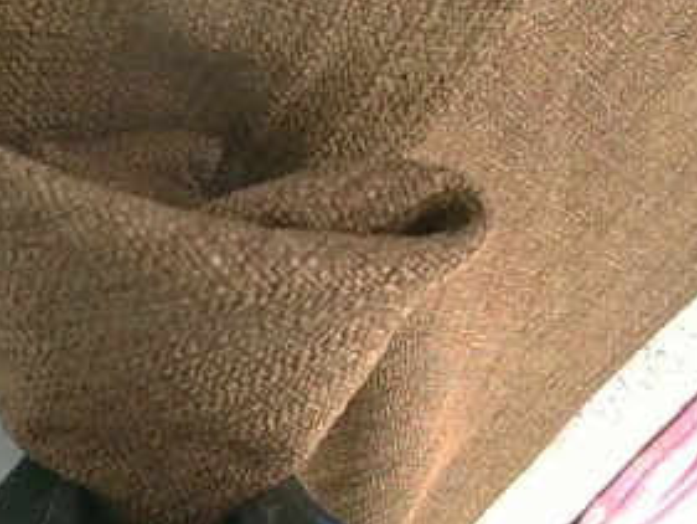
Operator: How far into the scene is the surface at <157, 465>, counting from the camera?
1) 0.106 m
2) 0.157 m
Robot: 1
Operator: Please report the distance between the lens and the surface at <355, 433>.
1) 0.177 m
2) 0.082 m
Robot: 1
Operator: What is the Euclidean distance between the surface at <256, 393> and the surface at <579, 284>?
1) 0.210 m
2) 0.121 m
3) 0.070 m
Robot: 2
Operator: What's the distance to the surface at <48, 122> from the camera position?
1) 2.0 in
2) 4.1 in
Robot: 2
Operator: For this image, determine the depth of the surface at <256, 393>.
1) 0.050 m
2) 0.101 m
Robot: 2
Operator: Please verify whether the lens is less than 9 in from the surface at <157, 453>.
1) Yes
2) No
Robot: 1
